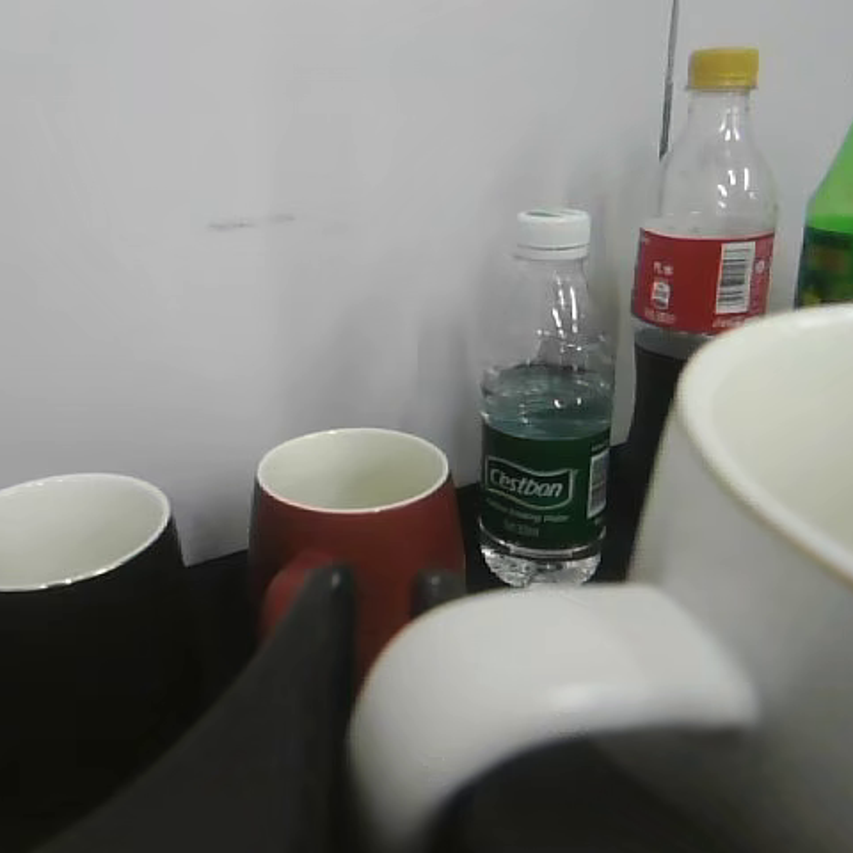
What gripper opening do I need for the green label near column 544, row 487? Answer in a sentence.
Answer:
To grasp the green label near column 544, row 487, the gripper must open about 4.9 centimetres.
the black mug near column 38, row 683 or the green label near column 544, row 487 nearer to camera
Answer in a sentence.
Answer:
In the depth comparison of the black mug near column 38, row 683 and the green label near column 544, row 487, the closer one is the black mug.
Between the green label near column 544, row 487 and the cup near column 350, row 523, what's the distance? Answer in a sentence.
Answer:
A string stretched from the green label near column 544, row 487 to the cup near column 350, row 523 would measure 9.8 centimetres.
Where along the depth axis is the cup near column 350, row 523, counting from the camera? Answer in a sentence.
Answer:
The cup near column 350, row 523 appears at a camera distance of 28.6 centimetres.
